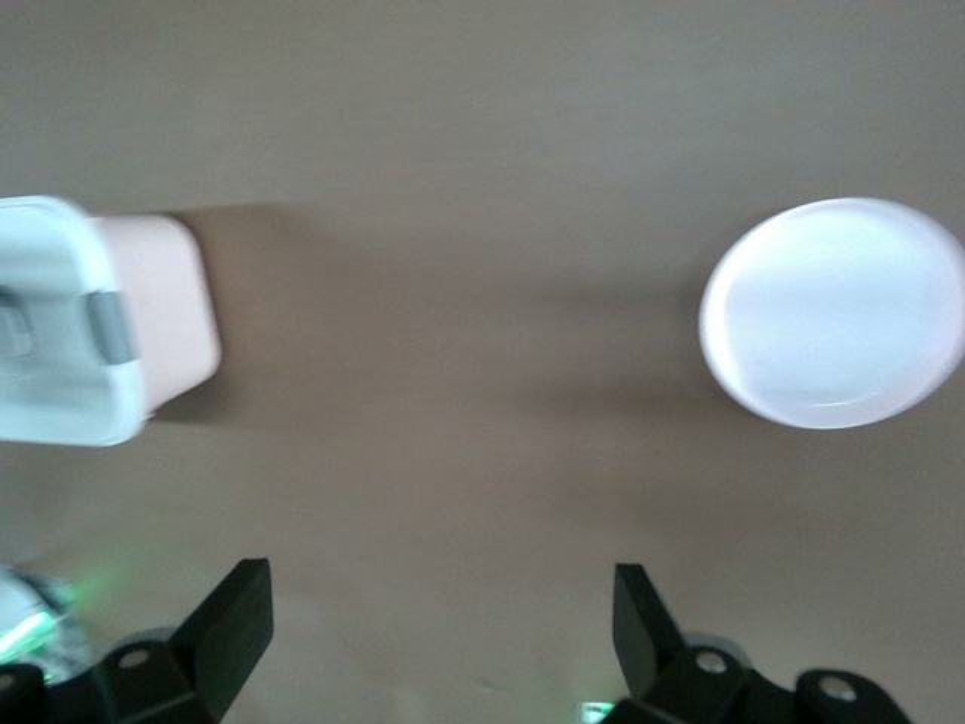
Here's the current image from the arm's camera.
1. left or right of the gripper, the pale plate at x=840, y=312?
1. left 2. right
2.
2. What vertical offset, in the gripper frame, lies between the pale plate and the gripper's approach axis?
1. up: 66 mm 2. down: 66 mm
1.
3. What is the projected distance from the fingertips to the pale plate along the approach direction?
1. 1186 mm 2. 2327 mm 3. 308 mm 4. 604 mm
3.
